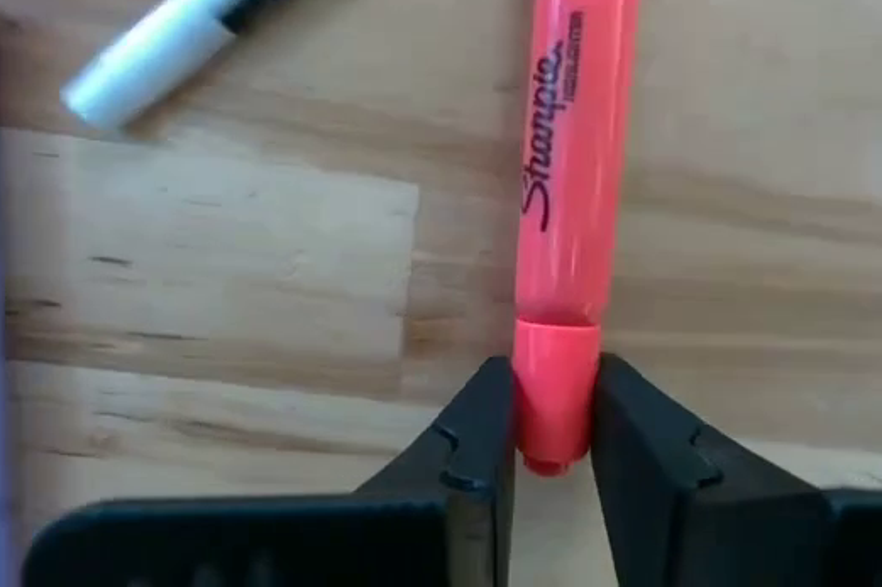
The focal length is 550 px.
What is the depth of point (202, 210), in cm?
9.9
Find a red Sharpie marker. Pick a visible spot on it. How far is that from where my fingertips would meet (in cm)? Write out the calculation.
Where the fingertips would meet: pixel (556, 376), depth ≈ 10.9 cm
Red Sharpie marker: pixel (588, 5), depth ≈ 8.3 cm
Forward = object depth − fingertip depth = 8.3 − 10.9 = -2.6 cm
Right of the fingertips ≈ 0.2 cm
Down from the fingertips ≈ -6.1 cm
Straight-line distance = √(forward² + right² + down²) = √((-2.6)² + 0.2² + (-6.1)²) = 6.6 cm
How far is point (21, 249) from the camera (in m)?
0.098
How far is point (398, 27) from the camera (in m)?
0.097
